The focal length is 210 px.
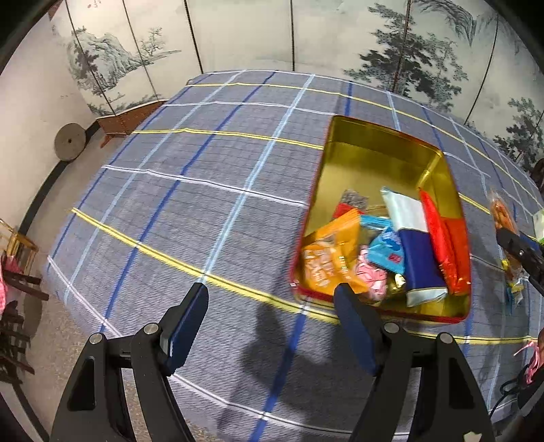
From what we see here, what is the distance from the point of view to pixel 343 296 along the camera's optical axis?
98 millimetres

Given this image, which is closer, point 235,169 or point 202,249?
point 202,249

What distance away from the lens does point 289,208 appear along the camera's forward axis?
0.753 feet

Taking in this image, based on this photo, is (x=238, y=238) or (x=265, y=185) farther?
(x=265, y=185)

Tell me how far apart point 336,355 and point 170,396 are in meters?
0.153

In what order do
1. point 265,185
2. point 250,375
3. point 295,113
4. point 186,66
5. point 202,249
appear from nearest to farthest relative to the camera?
point 250,375, point 202,249, point 265,185, point 295,113, point 186,66

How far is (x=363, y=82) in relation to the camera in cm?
71.9

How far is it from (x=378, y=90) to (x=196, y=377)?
0.652 m

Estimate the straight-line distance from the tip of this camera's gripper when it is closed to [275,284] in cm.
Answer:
6.1

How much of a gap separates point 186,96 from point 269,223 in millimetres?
431

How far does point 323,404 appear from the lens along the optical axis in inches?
5.20

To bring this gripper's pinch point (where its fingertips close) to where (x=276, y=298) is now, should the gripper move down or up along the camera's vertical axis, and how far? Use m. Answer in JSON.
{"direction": "down", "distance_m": 0.026}

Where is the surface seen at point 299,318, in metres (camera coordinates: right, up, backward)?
(0.025, -0.077, -0.174)

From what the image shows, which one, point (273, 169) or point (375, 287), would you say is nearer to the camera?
point (375, 287)

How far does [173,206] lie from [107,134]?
2.171 meters

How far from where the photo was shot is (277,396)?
140mm

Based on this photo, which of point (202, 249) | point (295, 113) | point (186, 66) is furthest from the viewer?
point (186, 66)

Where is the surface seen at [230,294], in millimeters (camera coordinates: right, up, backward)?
(-38, -59, -188)

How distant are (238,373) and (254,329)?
0.044 metres

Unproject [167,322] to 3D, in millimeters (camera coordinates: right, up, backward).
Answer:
(-44, -39, -75)

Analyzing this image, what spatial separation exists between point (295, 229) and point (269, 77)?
0.448m

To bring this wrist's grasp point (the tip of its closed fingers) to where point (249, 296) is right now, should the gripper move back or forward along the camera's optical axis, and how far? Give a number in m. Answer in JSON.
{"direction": "forward", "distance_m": 0.055}

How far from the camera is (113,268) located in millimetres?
206

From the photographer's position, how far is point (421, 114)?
1.135 ft

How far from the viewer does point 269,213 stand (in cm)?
22.9

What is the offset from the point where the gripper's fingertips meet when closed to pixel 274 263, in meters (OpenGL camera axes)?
(0.004, 0.004, -0.069)

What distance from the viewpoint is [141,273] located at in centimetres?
20.1
